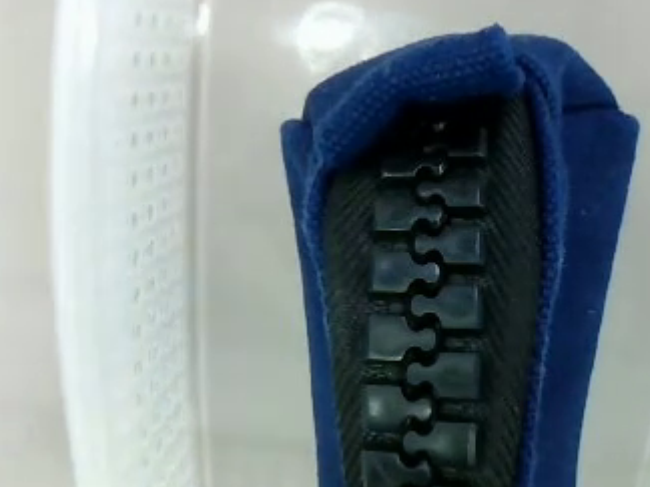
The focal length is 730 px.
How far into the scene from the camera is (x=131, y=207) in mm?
221

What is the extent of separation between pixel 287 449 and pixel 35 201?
13.9 cm

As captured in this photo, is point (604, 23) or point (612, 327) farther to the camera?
point (612, 327)

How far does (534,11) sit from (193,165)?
0.429 ft

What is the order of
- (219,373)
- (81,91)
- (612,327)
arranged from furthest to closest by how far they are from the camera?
1. (219,373)
2. (612,327)
3. (81,91)

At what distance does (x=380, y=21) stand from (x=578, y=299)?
0.147 metres

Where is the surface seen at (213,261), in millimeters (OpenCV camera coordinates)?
(-41, 6, 268)

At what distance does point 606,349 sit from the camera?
10.02 inches

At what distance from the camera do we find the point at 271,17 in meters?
0.245

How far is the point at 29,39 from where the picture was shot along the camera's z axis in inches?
10.03

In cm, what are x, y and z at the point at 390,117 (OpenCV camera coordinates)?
(0.7, -1.5, 8.5)

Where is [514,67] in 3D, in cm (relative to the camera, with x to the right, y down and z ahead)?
(2.1, -2.1, 8.0)

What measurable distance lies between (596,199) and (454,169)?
54 millimetres

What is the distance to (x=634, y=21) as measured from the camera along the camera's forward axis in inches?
9.02

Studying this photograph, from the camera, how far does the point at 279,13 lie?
0.244 metres

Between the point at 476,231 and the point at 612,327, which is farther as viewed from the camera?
the point at 612,327

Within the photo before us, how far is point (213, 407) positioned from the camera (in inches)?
11.08

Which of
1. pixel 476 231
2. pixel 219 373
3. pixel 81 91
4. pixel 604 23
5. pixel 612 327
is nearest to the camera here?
pixel 476 231

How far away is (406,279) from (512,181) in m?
0.016

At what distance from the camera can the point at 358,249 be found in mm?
83

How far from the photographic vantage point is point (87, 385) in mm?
201

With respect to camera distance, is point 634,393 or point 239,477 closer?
point 634,393

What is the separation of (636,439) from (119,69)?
0.229m
